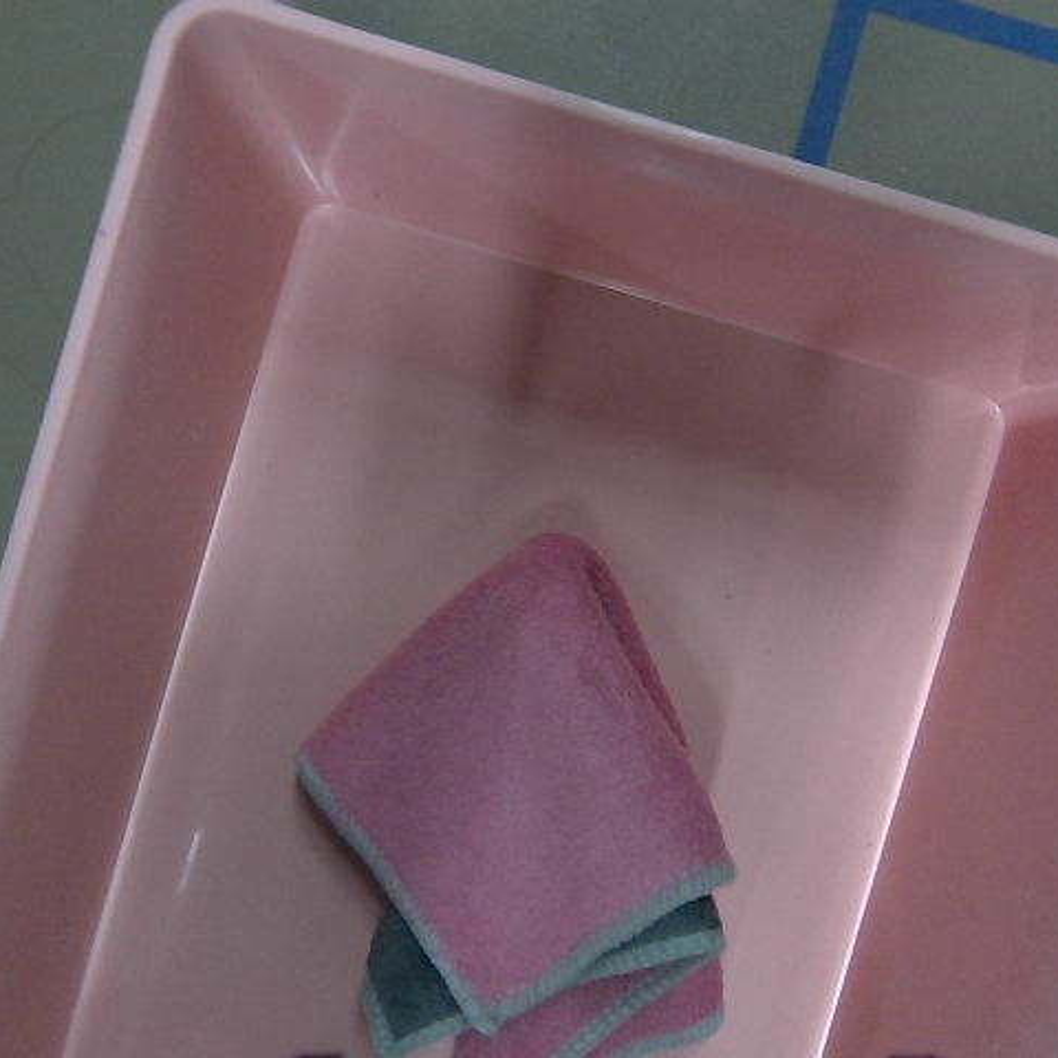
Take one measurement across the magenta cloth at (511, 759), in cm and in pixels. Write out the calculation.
Actual size ≈ 9.9 cm
Opposite edges: (422, 626), (630, 938)
Size in the image = √((630 - 422)² + (938 - 626)²) = 375 px
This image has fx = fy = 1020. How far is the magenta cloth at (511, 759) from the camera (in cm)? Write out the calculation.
Depth = focal length × actual size / size in the image = 1020 × 9.9 / 375 = 26.9 cm
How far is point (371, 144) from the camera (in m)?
0.254
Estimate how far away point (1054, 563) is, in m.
0.269
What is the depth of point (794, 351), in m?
0.308
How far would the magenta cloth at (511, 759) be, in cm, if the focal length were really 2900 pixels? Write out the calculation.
Depth = focal length × actual size / size in the image = 2900 × 9.9 / 375 = 76.6 cm
